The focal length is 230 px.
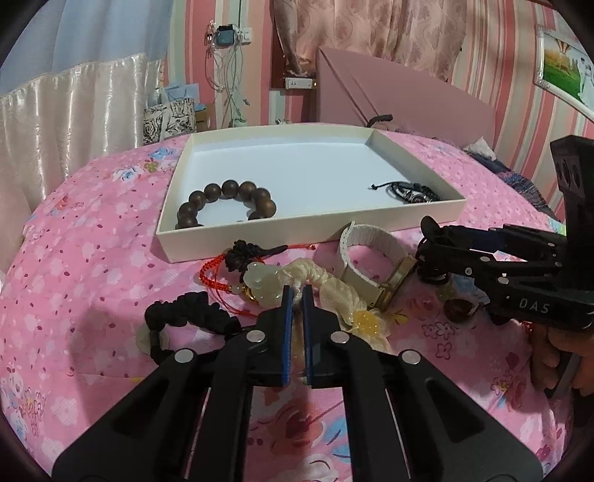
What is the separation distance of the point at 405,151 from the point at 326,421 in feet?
1.175

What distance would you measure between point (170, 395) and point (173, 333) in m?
0.091

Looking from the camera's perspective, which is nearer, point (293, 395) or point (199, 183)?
point (293, 395)

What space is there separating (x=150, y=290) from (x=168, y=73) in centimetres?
119.2

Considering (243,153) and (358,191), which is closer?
(358,191)

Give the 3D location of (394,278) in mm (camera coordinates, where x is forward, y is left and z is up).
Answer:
(133, -62, -26)

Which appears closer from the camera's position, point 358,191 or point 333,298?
point 333,298

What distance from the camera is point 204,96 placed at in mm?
941

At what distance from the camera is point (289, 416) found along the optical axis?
9.5 cm

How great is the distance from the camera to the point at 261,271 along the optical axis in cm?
14.3

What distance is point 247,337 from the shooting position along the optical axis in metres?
0.077

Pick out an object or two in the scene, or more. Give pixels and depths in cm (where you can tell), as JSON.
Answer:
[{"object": "black ruffled band", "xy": [189, 319]}, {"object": "pink headboard", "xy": [408, 96], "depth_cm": 111.9}, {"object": "pale jade pendant", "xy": [260, 282], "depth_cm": 13.6}, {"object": "black leather bracelet", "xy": [412, 191]}, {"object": "red cord bracelet", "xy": [212, 274]}, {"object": "white-strapped watch", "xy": [371, 256], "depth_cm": 18.9}]

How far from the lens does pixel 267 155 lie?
12.62 inches

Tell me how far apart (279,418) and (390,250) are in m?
0.155

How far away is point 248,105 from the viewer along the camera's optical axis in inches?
41.06

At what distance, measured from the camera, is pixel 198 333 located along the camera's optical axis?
127 mm

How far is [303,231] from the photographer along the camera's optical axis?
0.181 m

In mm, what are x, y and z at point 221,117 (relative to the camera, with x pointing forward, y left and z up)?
(1045, 393, 628)
